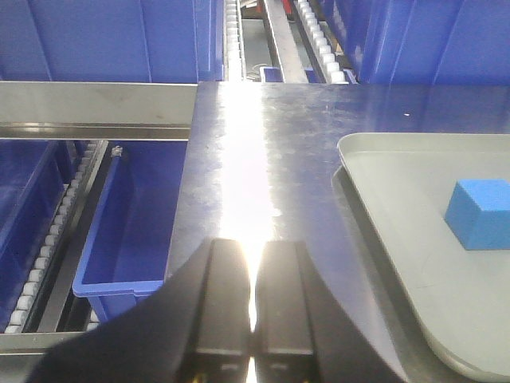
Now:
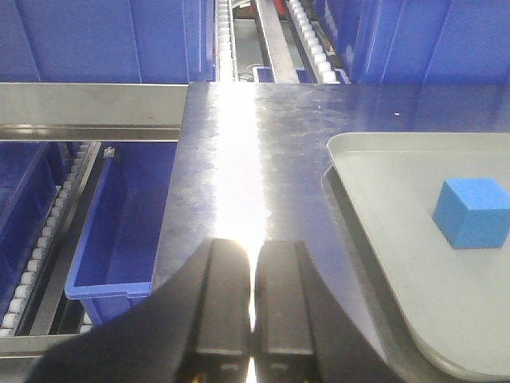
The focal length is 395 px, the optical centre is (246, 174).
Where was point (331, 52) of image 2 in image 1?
[339, 52]
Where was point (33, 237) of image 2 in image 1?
[41, 235]
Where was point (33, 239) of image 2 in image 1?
[41, 237]
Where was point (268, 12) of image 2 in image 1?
[276, 12]
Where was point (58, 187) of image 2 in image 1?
[66, 186]
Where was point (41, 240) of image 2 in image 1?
[48, 238]
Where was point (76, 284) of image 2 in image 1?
[83, 282]
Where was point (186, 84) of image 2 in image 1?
[196, 84]
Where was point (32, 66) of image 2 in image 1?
[43, 65]
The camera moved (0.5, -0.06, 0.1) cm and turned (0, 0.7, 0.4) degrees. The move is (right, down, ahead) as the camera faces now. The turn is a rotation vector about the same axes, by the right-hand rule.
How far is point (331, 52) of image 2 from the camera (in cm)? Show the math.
Match in image 1: (339, 52)
Lens distortion: small
Corrected for the turn = (339, 52) rotated by (0, -0.7, -0.4) degrees = (333, 52)
Disparity in x = 333 - 331 = 2 px, too small to triangulate
Depth ≈ 73.4 cm
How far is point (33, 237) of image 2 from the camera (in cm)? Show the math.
Match in image 1: (41, 235)
Lens distortion: small
Corrected for the turn = (41, 235) rotated by (0, -0.7, -0.4) degrees = (35, 237)
Disparity in x = 35 - 33 = 2 px, too small to triangulate
Depth ≈ 101.0 cm
